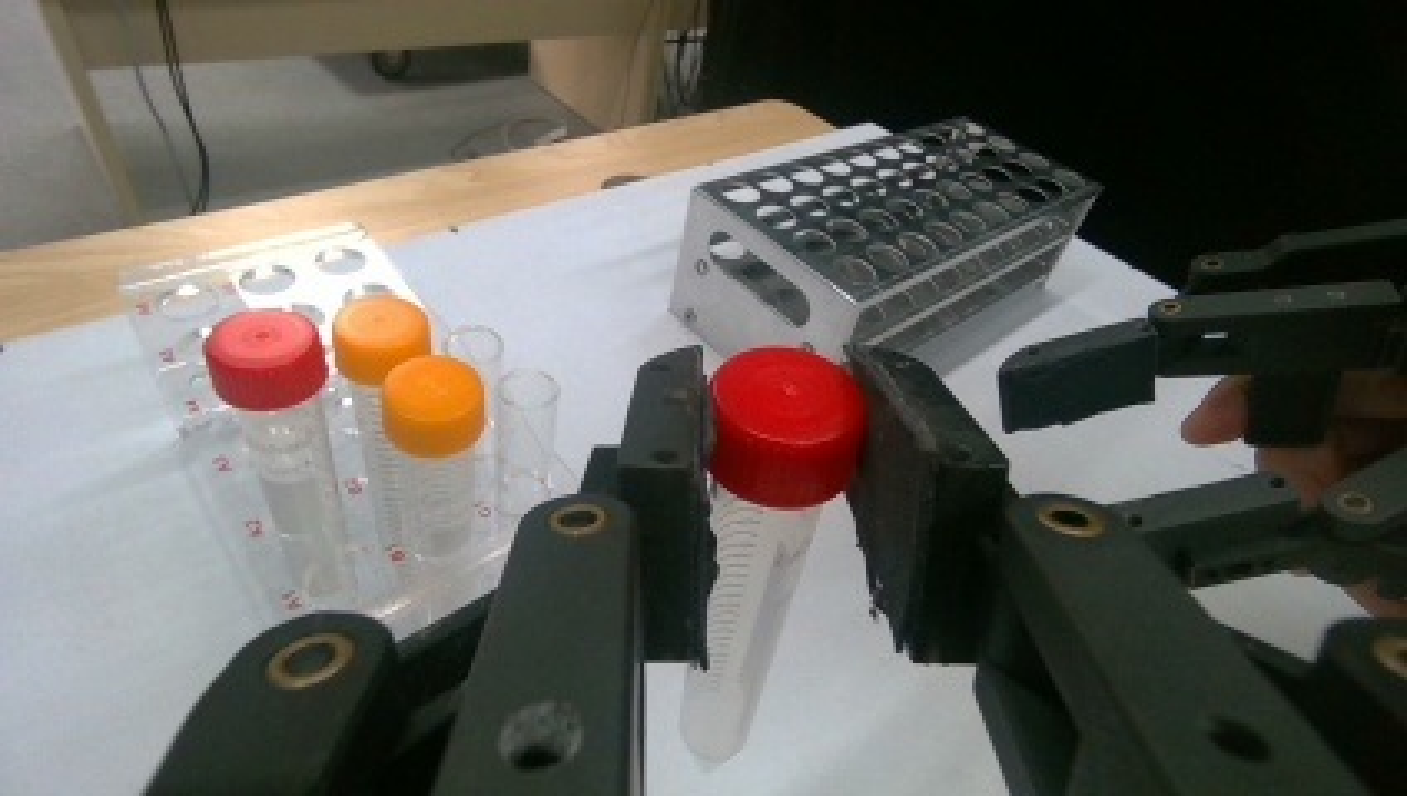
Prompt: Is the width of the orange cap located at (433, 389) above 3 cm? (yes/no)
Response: no

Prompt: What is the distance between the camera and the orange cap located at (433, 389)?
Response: 14.9 cm

